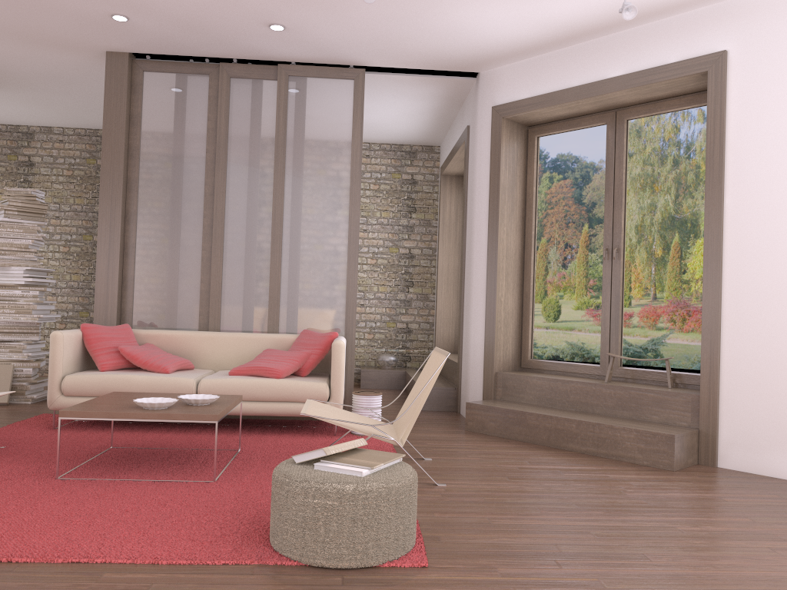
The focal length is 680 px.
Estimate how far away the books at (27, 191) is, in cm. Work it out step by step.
Edges: (3, 190), (45, 193)
Real span ≈ 40.9 cm
Span in pixels = √((45 - 3)² + (193 - 190)²) = 42 px
Depth = focal length × real span / span in pixels = 680 × 40.9 / 42 = 662.2 cm
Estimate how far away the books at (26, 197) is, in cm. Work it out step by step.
Edges: (7, 194), (44, 200)
Real span ≈ 37.3 cm
Span in pixels = √((44 - 7)² + (200 - 194)²) = 37 px
Depth = focal length × real span / span in pixels = 680 × 37.3 / 37 = 685.5 cm
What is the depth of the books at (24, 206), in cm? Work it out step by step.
Edges: (0, 202), (47, 208)
Real span ≈ 47.7 cm
Span in pixels = √((47 - 0)² + (208 - 202)²) = 47 px
Depth = focal length × real span / span in pixels = 680 × 47.7 / 47 = 690.1 cm
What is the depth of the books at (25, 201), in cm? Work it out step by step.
Edges: (6, 199), (44, 201)
Real span ≈ 37.7 cm
Span in pixels = √((44 - 6)² + (201 - 199)²) = 38 px
Depth = focal length × real span / span in pixels = 680 × 37.7 / 38 = 674.6 cm
